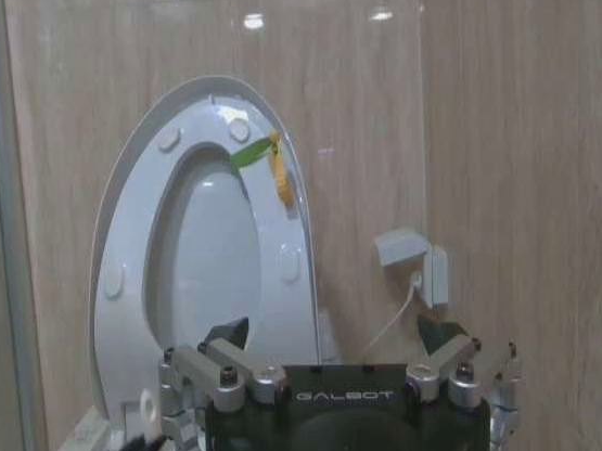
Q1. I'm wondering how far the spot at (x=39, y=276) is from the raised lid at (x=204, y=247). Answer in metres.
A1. 0.599 m.

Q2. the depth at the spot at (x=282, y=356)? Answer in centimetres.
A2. 56.7 cm.

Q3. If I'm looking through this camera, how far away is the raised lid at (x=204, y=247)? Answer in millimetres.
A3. 654 mm.

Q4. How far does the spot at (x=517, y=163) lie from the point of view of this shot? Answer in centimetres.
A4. 46.9 cm.

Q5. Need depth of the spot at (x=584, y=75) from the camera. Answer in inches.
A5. 13.3 in.

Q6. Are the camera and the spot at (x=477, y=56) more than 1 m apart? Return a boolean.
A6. False

